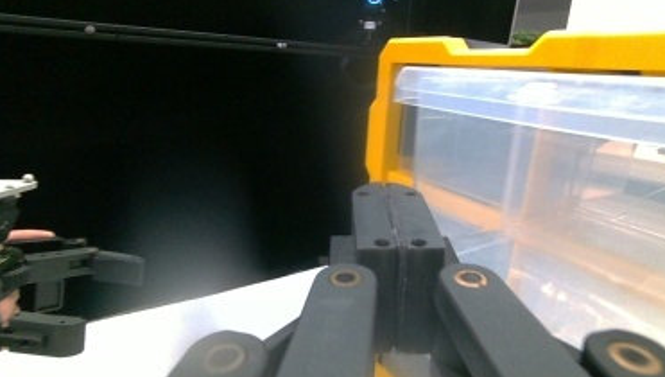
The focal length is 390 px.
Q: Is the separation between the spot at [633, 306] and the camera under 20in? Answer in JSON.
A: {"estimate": true}
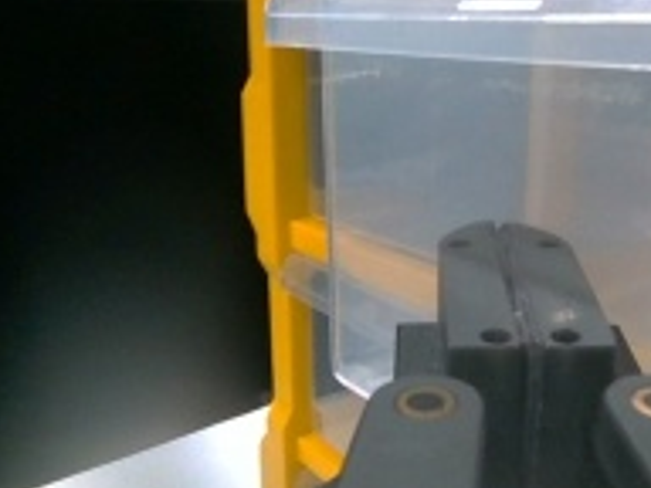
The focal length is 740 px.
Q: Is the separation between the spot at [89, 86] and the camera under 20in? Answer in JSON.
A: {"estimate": false}
